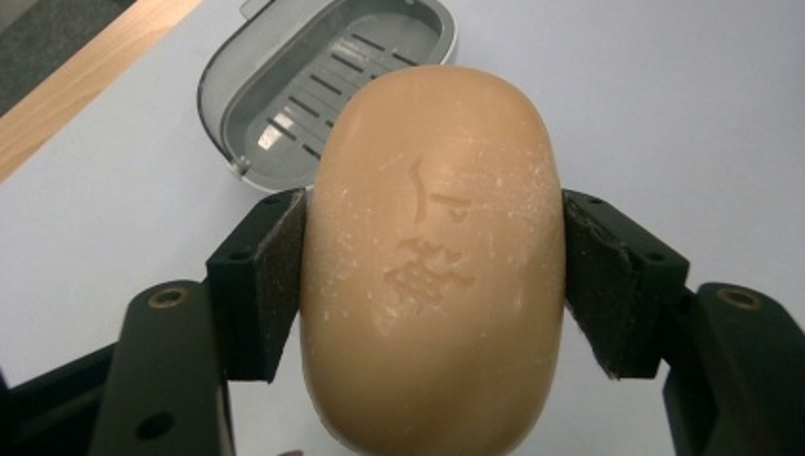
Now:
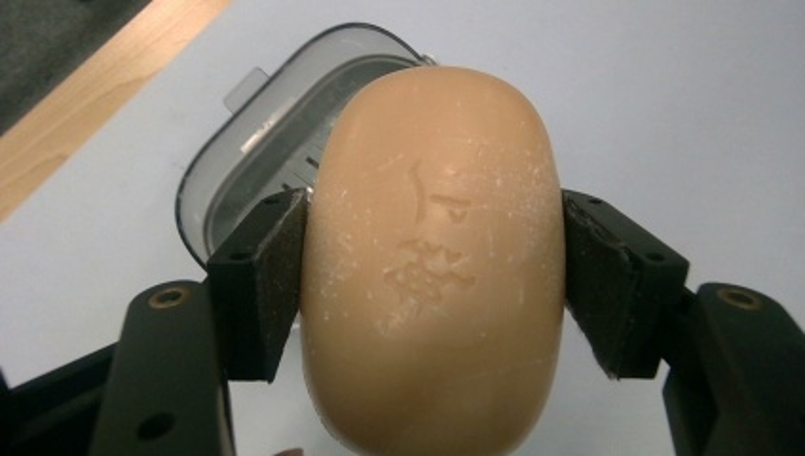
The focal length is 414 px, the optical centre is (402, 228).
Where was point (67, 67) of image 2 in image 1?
hidden
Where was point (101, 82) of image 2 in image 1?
[136, 31]
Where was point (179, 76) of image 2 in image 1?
[204, 21]
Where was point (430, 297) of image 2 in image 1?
moved
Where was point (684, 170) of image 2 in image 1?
[649, 101]
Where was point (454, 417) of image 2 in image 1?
moved
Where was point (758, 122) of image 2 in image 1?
[719, 61]
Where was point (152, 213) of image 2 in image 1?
[176, 134]
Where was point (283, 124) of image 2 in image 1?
[291, 45]
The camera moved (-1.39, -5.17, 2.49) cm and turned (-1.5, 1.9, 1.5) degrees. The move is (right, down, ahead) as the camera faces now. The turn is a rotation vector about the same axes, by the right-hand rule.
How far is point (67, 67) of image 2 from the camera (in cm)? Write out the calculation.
In image 1: hidden, so can't triangulate
Depth by eye ≈ 106.6 cm
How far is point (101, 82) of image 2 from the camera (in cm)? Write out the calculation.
In image 1: (136, 31)
Lens distortion: small
Without the rotation = (136, 31) rotated by (1.5, -1.9, -1.5) degrees = (107, 20)
Parallax in y = 20 - 82 = -62 px
Pixels from centre = 20 - 228 = -208 px
Depth = (focal length × move down - pixels from centre × move ahead) / parallax = (414 × (-5.17) - (-208) × 2.49) / (-62) = (-2140.38 - (-517.92)) / (-62) = -1622.46 / (-62) = 26.2 cm
